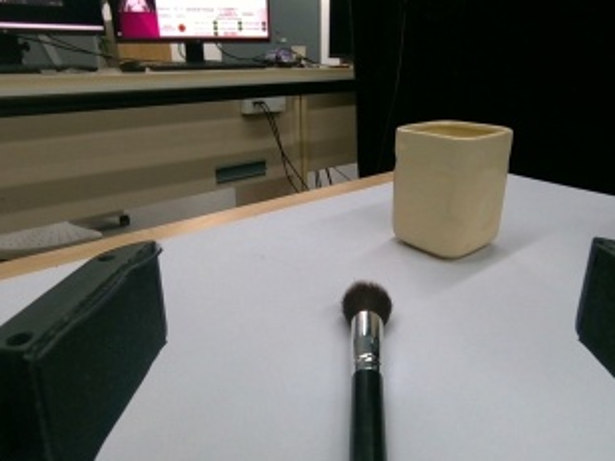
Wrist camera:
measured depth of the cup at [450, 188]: 354 millimetres.
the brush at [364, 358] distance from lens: 235 millimetres.
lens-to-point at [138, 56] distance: 1947 millimetres.
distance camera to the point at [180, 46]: 1825 millimetres.
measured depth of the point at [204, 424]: 218 millimetres.
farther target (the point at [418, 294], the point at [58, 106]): The point at [58, 106].
